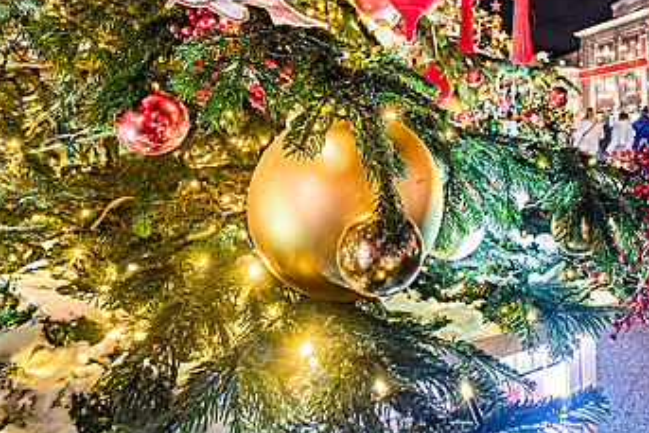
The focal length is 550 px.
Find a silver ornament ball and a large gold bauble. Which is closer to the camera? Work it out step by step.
Silver ornament ball: at (379, 258), depth ≈ 48.7 cm
Large gold bauble: at (332, 207), depth ≈ 56.6 cm
Depths: 48.7 < 56.6
Closer to the camera: silver ornament ball
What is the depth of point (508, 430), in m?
0.419
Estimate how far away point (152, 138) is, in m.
0.895
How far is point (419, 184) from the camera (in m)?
0.591
